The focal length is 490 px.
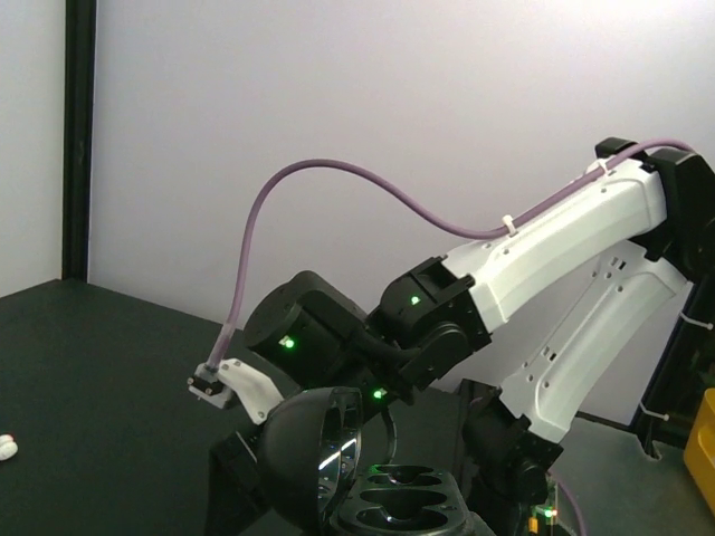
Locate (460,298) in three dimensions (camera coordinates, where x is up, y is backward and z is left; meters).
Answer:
(-0.022, -0.350, -0.076)

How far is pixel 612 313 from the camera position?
1.349 feet

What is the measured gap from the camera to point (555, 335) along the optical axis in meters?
0.445

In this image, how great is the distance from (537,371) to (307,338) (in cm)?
23.1

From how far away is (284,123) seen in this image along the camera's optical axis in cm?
74.9

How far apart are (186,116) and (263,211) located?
0.190 meters

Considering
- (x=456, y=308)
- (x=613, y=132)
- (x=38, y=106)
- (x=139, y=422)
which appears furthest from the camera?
(x=38, y=106)

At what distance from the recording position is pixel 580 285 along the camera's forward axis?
709 millimetres

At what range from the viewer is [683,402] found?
27.74 inches

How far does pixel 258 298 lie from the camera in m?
0.841

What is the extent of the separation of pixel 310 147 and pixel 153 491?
0.495 meters

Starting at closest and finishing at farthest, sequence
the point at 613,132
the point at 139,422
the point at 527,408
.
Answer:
the point at 527,408
the point at 139,422
the point at 613,132

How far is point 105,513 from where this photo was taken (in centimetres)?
45.6

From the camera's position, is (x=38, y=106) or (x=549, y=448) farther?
(x=38, y=106)

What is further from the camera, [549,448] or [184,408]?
[184,408]

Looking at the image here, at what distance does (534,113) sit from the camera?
0.656m

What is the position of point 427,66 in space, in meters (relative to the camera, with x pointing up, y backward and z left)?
(0.282, -0.675, -0.098)

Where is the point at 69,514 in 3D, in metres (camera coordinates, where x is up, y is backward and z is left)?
(-0.219, -0.448, 0.254)

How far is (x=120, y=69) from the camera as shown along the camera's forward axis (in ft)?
2.623

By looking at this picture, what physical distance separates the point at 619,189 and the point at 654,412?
52.2 cm

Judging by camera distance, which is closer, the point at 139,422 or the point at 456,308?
the point at 456,308

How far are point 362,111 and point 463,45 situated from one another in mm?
167

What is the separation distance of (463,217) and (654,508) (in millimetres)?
462
